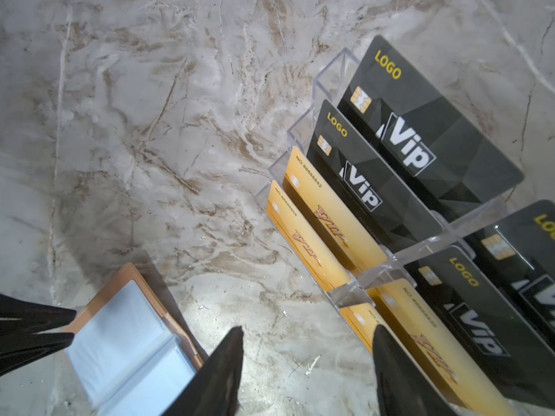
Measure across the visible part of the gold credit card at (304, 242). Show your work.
Real span ≈ 8.5 cm
Opposite edges: (268, 195), (339, 286)
Apparent span = sqrt((339 - 268)^2 + (286 - 195)^2) = 115 px
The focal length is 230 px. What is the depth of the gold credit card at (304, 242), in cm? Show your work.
Distance from the camera = focal length * real span / apparent span = 230 * 8.5 / 115 = 17.0 cm
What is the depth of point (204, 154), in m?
0.233
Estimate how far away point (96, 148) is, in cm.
25.2
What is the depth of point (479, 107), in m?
0.204
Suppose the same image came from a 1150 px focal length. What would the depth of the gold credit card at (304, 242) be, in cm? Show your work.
Distance from the camera = focal length * real span / apparent span = 1150 * 8.5 / 115 = 85.0 cm
